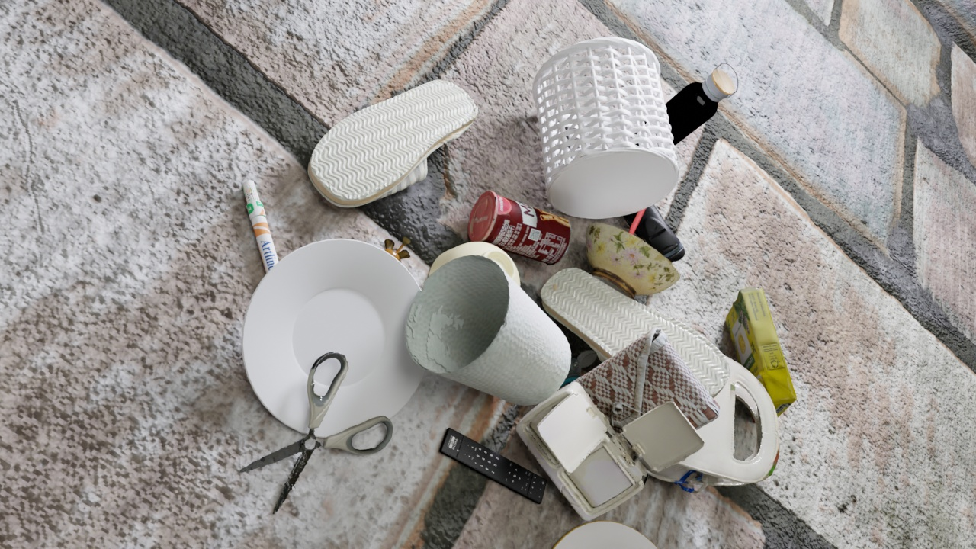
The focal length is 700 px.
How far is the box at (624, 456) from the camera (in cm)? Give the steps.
Edge pixels: (554, 485), (672, 402)
Real span parallel to the image plane ≈ 15.8 cm
Span in the image = √((672 - 554)² + (485 - 402)²) = 144 px
Depth = focal length × real span / span in the image = 700 × 15.8 / 144 = 76.8 cm
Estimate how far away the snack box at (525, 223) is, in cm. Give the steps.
Edge pixels: (470, 211), (569, 242)
Real span parallel to the image plane ≈ 13.8 cm
Span in the image = √((569 - 470)² + (242 - 211)²) = 104 px
Depth = focal length × real span / span in the image = 700 × 13.8 / 104 = 92.9 cm
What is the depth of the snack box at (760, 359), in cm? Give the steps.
Edge pixels: (739, 291), (779, 416)
Real span parallel to the image plane ≈ 19.4 cm
Span in the image = √((779 - 739)² + (416 - 291)²) = 131 px
Depth = focal length × real span / span in the image = 700 × 19.4 / 131 = 103.7 cm
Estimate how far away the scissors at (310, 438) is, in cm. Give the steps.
Edge pixels: (272, 512), (392, 426)
Real span parallel to the image plane ≈ 14.9 cm
Span in the image = √((392 - 272)² + (512 - 426)²) = 148 px
Depth = focal length × real span / span in the image = 700 × 14.9 / 148 = 70.5 cm
